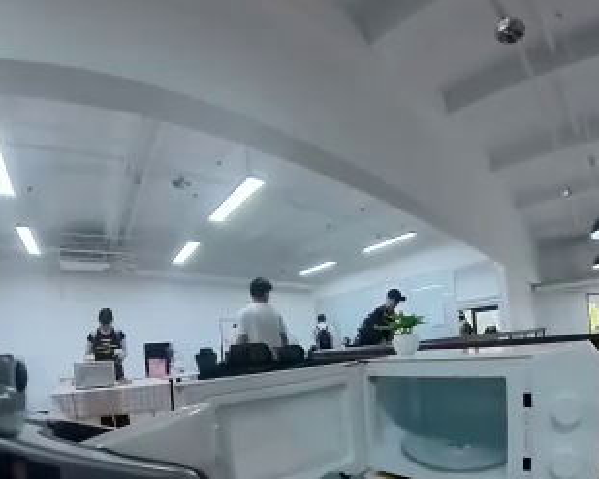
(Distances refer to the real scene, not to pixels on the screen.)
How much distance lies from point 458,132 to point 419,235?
2.219 m

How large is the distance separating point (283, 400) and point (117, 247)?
6.096 m

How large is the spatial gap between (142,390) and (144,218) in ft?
9.948

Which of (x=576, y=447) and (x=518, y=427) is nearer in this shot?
(x=576, y=447)

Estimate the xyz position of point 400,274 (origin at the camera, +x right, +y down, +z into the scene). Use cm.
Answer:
(191.4, 60.8, 539.6)

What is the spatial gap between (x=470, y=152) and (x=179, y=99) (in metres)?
3.539

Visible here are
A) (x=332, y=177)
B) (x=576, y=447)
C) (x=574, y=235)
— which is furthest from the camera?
(x=574, y=235)

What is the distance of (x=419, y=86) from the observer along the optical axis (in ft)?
10.169

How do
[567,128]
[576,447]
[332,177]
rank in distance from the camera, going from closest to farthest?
[576,447], [332,177], [567,128]

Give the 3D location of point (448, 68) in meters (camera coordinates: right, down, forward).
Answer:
(1.481, -1.934, 2.904)

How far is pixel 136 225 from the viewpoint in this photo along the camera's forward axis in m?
5.072

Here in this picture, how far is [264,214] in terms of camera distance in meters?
5.090

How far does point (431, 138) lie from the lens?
290.4 cm

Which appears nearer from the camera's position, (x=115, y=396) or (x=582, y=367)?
(x=582, y=367)

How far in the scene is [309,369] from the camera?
484 millimetres

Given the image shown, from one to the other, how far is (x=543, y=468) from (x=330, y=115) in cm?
209.3

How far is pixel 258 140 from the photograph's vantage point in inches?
68.40

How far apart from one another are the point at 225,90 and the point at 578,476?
73.56 inches

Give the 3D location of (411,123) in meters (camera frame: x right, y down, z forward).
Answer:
(1.011, -1.148, 2.723)

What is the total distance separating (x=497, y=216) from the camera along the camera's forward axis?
12.302ft

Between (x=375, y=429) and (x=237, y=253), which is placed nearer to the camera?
(x=375, y=429)

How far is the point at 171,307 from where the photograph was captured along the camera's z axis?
5.592m

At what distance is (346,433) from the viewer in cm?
48.5
